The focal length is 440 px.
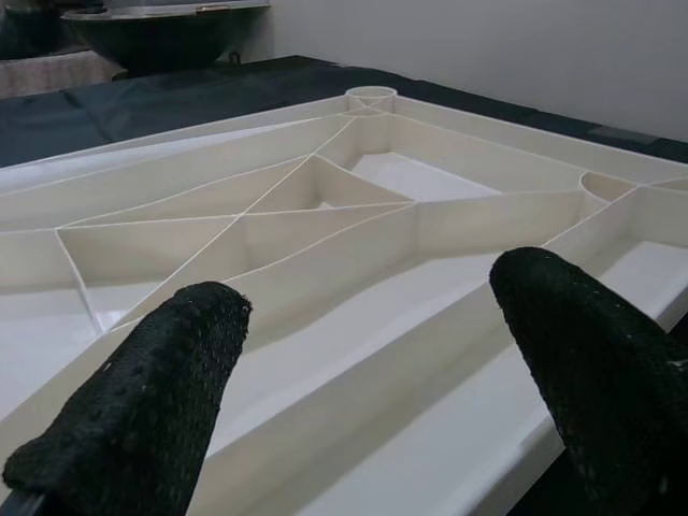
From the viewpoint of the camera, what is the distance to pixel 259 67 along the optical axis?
2.558 ft

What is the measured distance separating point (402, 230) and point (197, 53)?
77.6 cm

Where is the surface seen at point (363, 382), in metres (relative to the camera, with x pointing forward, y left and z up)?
(0.147, -0.007, -0.042)

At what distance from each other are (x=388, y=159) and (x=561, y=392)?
0.33m

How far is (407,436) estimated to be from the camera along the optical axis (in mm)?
145

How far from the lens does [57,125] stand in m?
0.53

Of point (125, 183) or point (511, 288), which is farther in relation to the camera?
point (125, 183)

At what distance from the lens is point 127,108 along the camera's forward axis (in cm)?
58.8

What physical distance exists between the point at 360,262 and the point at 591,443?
0.523ft

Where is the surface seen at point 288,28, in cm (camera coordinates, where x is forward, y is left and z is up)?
(86.6, 10.9, 45.6)

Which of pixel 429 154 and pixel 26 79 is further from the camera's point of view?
pixel 26 79

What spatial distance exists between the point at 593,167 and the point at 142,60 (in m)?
0.84

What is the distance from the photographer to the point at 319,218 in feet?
0.78

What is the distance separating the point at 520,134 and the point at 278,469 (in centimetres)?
27.5

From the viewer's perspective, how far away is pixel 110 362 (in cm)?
6.7

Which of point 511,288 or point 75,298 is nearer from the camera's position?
point 511,288

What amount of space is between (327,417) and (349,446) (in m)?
0.01

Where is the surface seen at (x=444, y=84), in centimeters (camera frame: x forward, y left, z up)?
(64.0, -14.8, 25.4)

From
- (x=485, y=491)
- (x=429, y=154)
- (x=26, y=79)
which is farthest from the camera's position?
(x=26, y=79)

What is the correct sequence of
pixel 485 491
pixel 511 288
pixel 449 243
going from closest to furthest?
pixel 511 288, pixel 485 491, pixel 449 243

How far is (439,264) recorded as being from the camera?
239mm

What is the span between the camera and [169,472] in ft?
0.21

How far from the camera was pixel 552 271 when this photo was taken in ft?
0.28
